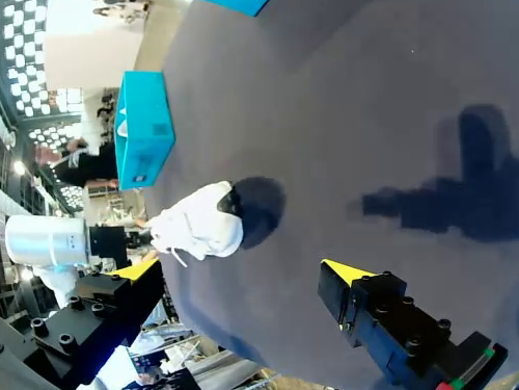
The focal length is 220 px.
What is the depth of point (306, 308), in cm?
28.0
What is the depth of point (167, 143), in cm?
60.1
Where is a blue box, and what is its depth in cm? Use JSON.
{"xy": [142, 152], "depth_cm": 59.9}
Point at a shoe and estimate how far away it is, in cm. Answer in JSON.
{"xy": [202, 225], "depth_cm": 28.7}
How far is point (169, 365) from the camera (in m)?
2.997
